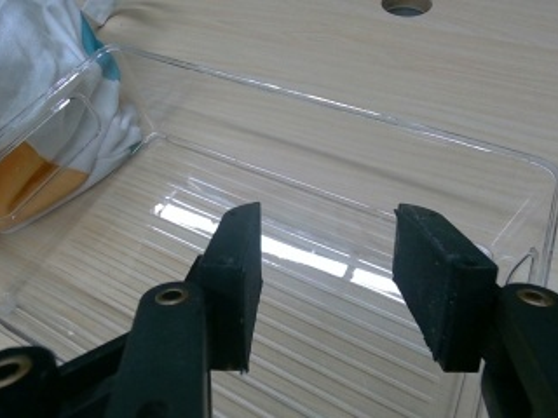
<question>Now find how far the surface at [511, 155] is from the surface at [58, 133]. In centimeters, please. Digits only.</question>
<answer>29.7</answer>
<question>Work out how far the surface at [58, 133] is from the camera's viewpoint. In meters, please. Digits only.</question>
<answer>0.241</answer>
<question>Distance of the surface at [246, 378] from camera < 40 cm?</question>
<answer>Yes</answer>
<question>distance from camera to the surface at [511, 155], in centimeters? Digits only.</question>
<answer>25.2</answer>
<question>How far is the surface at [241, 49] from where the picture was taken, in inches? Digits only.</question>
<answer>13.8</answer>
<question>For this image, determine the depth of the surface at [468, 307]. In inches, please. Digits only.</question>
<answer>2.8</answer>
